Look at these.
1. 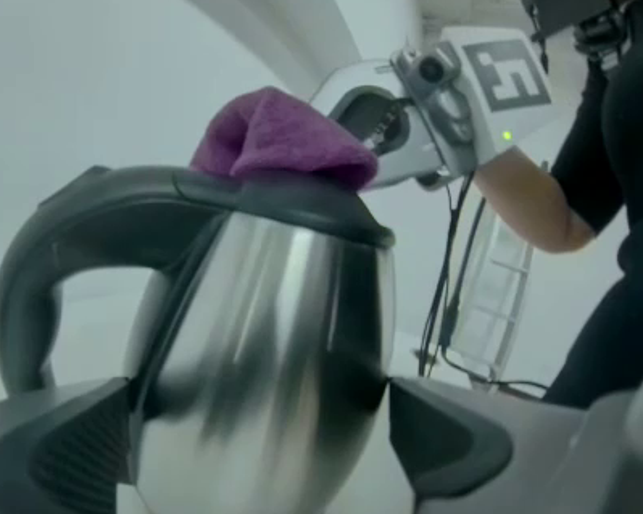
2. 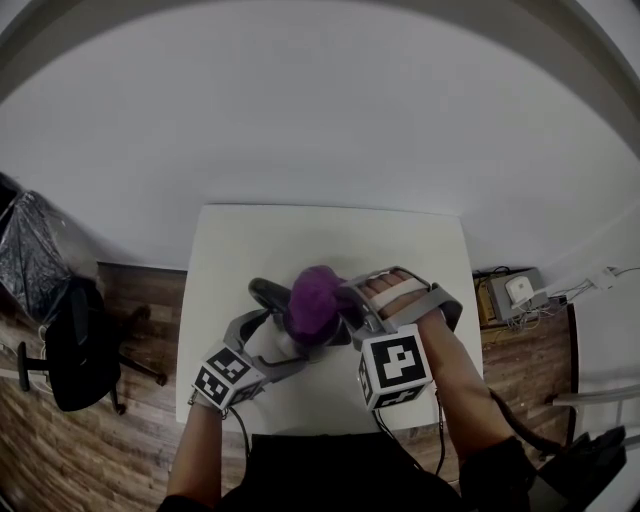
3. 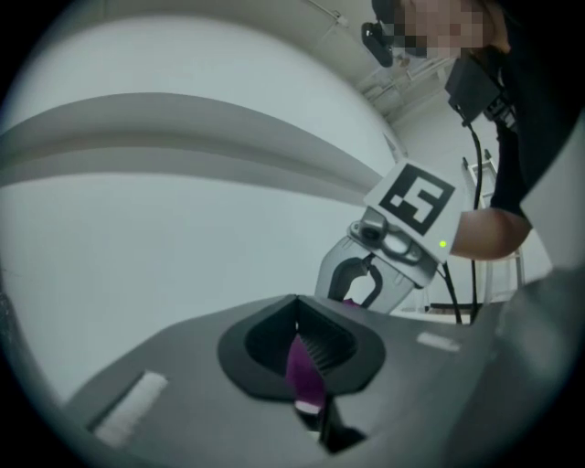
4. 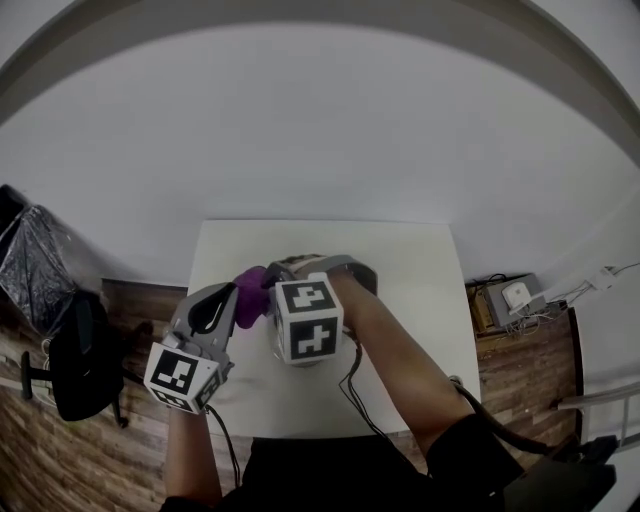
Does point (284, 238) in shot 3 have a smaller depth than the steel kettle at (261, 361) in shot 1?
nope

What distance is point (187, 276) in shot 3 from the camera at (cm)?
27.7 centimeters

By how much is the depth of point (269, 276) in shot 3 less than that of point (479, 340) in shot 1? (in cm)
116.4 centimeters

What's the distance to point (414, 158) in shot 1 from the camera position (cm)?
17.4 centimeters

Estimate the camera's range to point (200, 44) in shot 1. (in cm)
30.6 centimeters

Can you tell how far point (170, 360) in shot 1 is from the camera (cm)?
5.9 centimeters

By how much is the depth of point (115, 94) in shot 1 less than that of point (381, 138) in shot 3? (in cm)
67.0 centimeters

